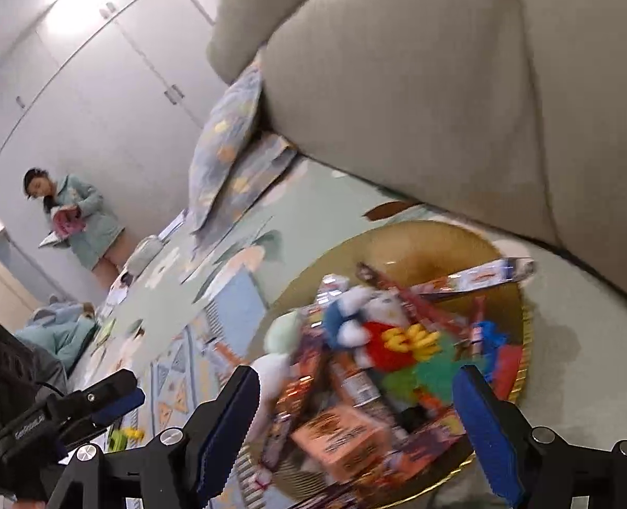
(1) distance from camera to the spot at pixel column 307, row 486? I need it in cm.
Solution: The spot at pixel column 307, row 486 sits about 18.9 cm away.
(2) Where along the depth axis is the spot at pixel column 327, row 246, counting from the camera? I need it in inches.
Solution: Close to 19.9 in.
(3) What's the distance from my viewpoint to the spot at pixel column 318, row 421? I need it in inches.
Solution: Close to 7.9 in.
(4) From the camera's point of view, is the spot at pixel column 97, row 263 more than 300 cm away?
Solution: no
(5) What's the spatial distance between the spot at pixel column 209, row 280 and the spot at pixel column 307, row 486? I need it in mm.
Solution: I'd say 582 mm.
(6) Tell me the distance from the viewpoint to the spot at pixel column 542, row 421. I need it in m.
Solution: 0.170 m from the camera.
